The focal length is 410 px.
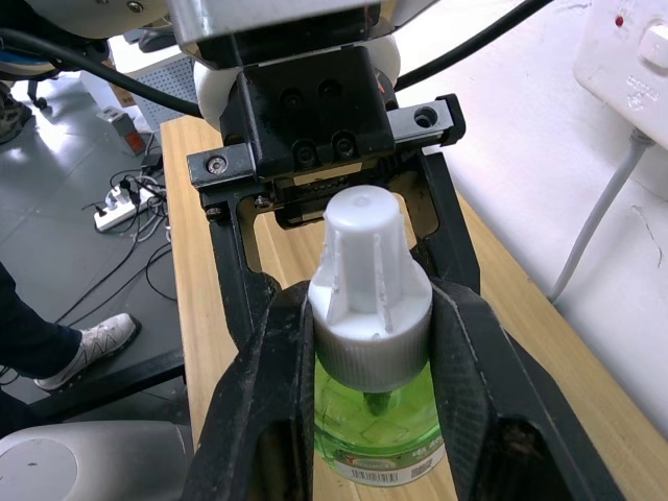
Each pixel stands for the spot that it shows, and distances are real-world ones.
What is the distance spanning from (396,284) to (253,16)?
0.057 meters

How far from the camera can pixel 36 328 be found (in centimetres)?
93.3

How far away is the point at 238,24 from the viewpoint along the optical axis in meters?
0.076

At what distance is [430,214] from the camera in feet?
0.431

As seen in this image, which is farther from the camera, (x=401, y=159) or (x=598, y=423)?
(x=598, y=423)

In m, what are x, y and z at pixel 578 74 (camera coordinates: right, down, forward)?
(0.118, -0.084, 0.196)

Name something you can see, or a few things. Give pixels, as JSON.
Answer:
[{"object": "socket strip", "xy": [110, 214]}, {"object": "grey floor", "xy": [63, 209]}]

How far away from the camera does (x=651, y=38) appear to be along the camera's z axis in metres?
0.159

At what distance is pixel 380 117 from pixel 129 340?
48.91 inches

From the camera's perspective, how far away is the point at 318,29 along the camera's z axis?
0.291 feet

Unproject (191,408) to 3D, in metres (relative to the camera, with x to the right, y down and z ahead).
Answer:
(-0.114, 0.128, 0.324)

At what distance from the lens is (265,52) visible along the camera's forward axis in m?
0.094

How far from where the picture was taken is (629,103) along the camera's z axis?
177 millimetres

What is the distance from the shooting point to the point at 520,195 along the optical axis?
0.327 meters

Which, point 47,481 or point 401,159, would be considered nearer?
point 401,159

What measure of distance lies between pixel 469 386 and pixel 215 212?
9.1 cm

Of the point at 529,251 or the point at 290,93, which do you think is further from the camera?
the point at 529,251

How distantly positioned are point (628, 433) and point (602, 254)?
12.6 cm
